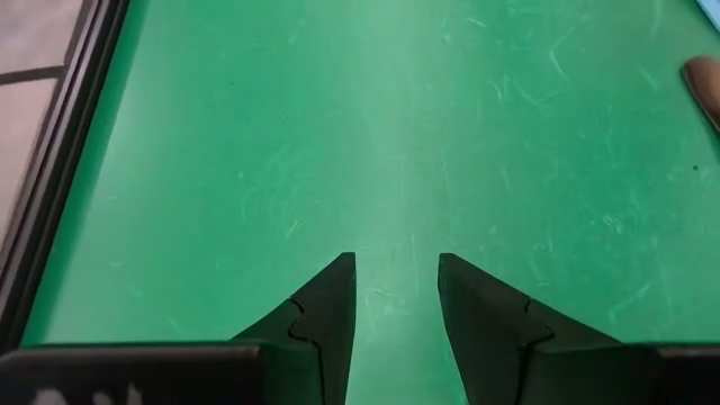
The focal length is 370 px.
The camera is separated from the surface at 406,34 by 0.271 m.
The range from the camera to the surface at 54,118 is 0.299 m.
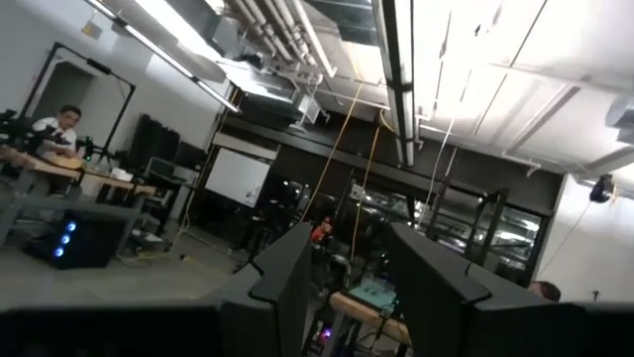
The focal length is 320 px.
The camera is separated from the surface at 55,105 by 3.341 m.
The range from the camera to the surface at 519,33 is 2.596 m.
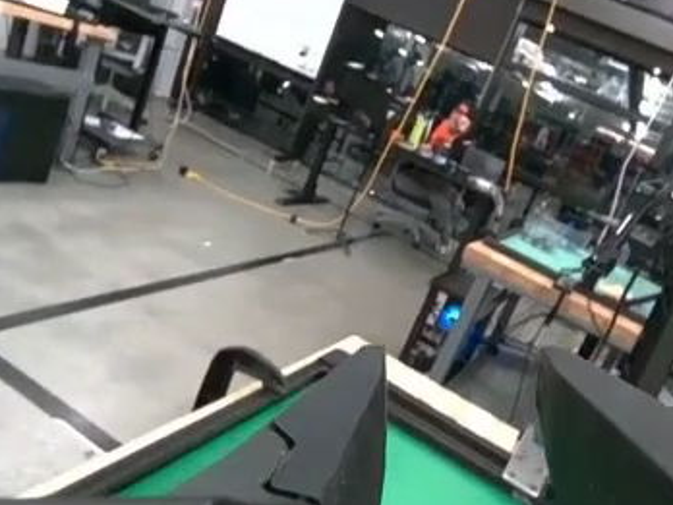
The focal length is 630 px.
The camera is separated from the surface at 590,132 by 4.588 m.
The range from the camera to the surface at 155,329 is 2.475 m.
